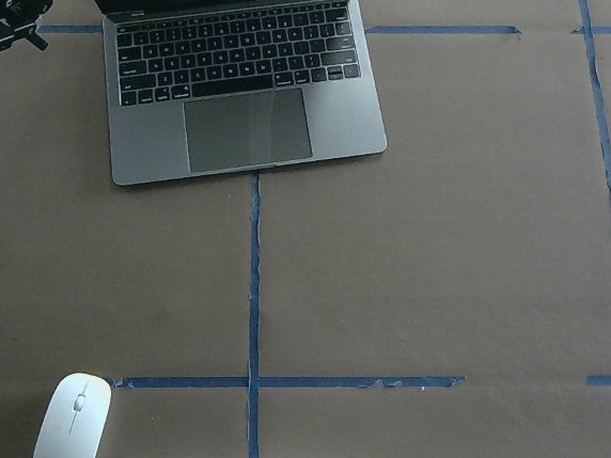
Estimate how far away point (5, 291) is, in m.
0.788
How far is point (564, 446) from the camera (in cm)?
73.7
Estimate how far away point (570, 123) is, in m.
0.858
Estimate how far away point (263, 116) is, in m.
0.851
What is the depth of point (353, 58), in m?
0.875
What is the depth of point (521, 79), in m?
0.879
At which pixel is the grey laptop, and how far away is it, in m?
(171, 4), 0.895 m
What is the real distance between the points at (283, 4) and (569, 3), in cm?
35.0
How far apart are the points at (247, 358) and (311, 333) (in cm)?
7.0
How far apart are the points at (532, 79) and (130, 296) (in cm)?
52.0
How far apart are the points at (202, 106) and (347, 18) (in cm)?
20.4
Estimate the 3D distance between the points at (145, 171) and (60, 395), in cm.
24.3
